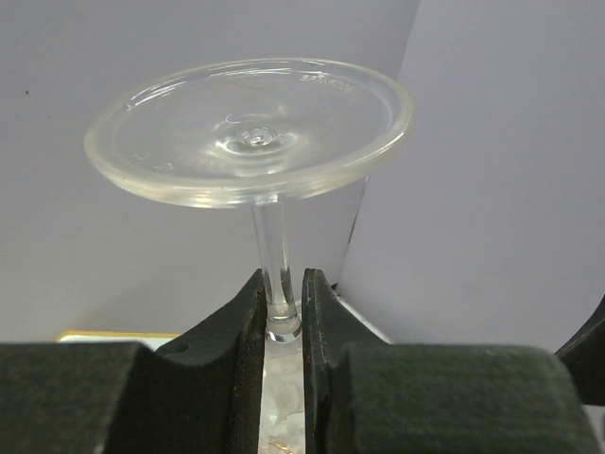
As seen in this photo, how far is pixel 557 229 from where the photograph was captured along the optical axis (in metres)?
0.600

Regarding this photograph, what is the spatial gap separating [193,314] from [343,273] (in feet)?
1.457

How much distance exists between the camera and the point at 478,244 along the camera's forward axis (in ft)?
2.317

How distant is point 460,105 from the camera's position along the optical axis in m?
0.665

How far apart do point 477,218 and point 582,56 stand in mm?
292

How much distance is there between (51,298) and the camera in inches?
19.94

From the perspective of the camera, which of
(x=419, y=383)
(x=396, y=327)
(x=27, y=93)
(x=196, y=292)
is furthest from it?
(x=396, y=327)

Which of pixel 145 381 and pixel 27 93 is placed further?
pixel 27 93

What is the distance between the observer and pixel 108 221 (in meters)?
0.507

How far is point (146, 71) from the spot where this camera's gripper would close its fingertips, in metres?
0.409

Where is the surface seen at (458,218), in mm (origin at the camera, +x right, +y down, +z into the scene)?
(298, -26, 725)

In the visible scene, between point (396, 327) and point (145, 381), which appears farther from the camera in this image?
point (396, 327)

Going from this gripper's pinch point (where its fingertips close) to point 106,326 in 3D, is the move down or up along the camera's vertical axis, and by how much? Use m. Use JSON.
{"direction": "down", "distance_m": 0.134}

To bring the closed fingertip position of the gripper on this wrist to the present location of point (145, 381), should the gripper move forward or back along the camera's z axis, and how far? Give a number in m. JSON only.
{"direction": "back", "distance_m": 0.113}

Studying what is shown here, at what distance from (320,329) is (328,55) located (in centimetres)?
61.9

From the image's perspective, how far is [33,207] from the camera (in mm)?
436

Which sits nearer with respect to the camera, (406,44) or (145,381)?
(145,381)

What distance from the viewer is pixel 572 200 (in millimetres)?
572

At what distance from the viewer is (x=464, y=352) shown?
33 mm

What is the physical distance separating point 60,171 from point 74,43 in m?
0.144

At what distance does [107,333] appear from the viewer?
574 millimetres

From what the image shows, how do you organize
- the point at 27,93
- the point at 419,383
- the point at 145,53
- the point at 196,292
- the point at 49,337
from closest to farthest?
the point at 419,383 → the point at 27,93 → the point at 145,53 → the point at 49,337 → the point at 196,292

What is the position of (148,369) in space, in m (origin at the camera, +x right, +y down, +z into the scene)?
(-0.016, 0.014, 0.036)

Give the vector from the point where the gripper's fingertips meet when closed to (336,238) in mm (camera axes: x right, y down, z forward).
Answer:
(81, -2, 766)

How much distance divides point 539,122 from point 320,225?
1.493ft

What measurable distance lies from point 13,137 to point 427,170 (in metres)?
0.664

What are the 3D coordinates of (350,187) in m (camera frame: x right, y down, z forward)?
(0.100, -0.100, 0.842)
